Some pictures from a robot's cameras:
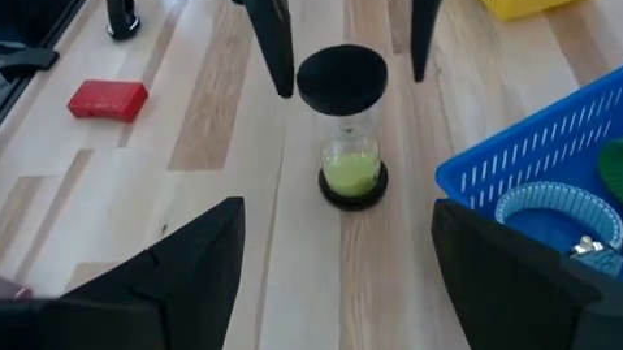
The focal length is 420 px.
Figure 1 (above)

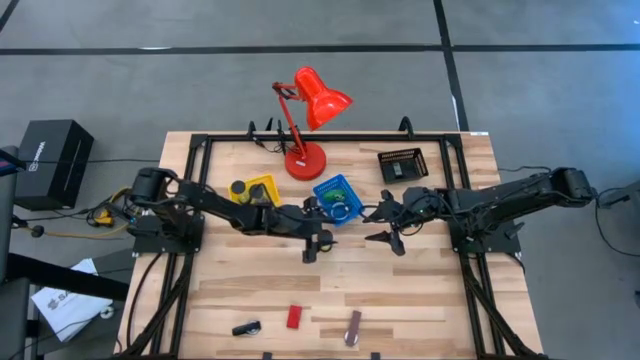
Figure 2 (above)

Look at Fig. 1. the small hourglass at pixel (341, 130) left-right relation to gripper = right
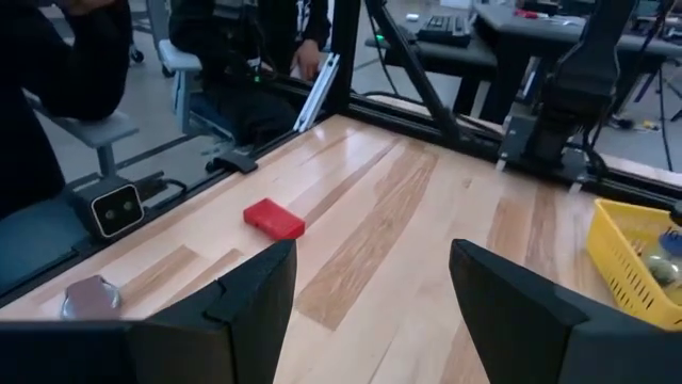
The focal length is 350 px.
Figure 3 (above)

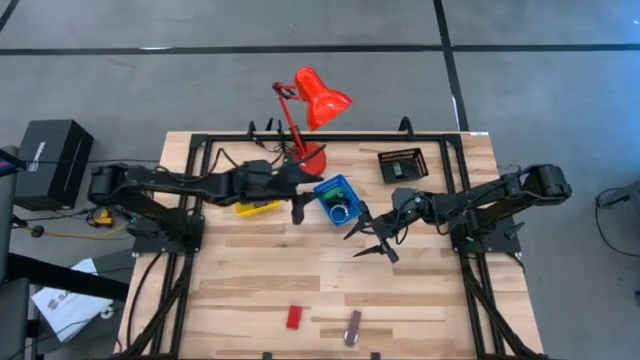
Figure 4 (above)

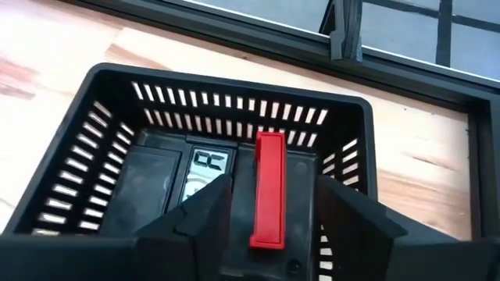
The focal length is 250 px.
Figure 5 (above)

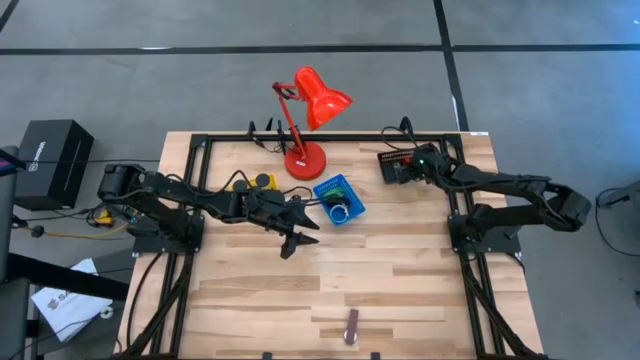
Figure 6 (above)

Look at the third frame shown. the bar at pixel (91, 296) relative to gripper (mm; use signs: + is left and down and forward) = (+205, +113, +126)
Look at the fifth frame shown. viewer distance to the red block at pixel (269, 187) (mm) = 137
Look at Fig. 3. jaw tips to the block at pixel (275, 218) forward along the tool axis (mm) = 242
